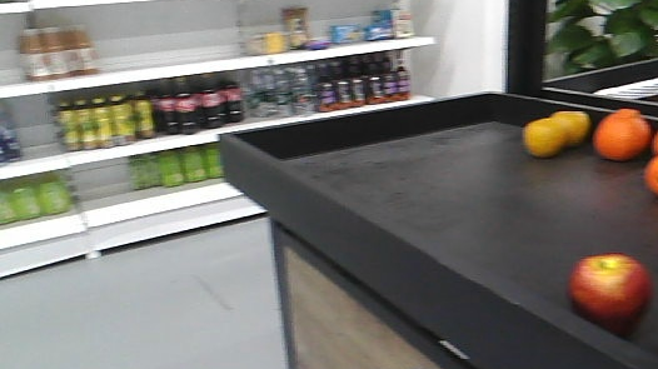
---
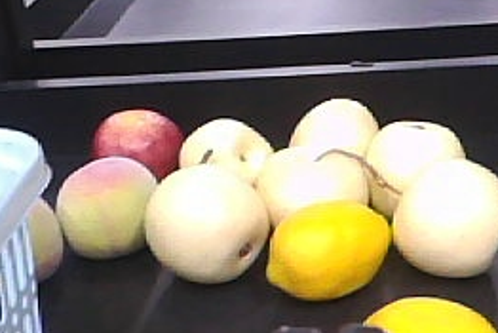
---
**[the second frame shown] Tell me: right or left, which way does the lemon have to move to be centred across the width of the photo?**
left

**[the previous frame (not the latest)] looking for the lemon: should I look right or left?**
right

